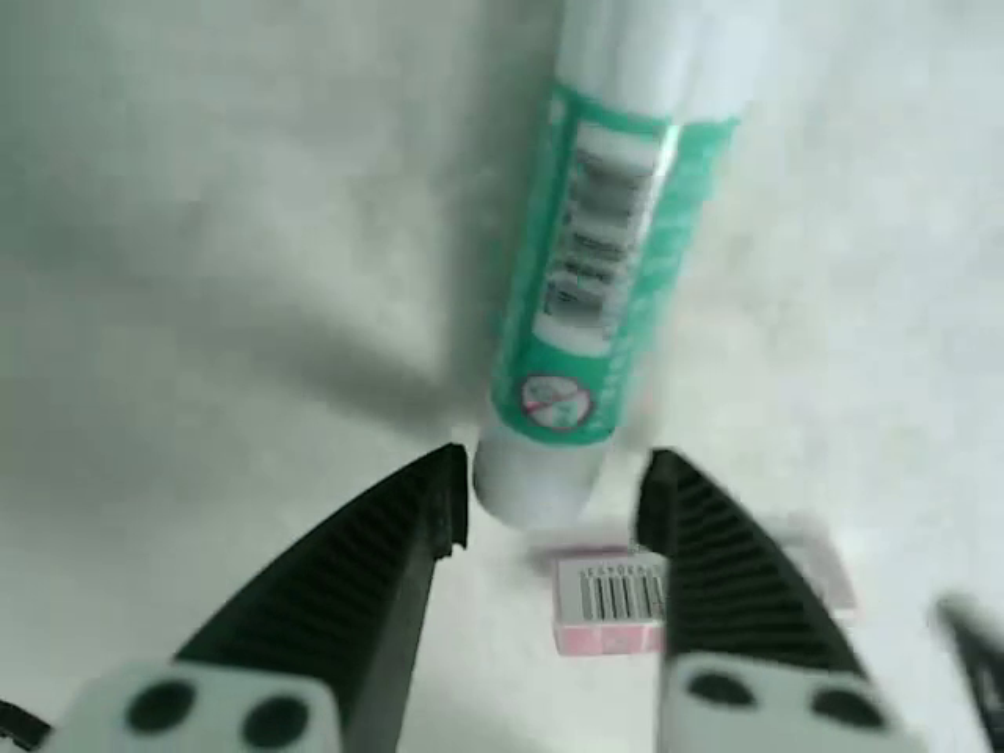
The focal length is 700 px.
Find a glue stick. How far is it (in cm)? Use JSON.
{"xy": [603, 267], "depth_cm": 8.8}
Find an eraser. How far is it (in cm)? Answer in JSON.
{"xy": [629, 600], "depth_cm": 14.5}
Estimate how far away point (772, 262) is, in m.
0.103
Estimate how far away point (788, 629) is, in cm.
8.1
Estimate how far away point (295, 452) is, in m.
0.131
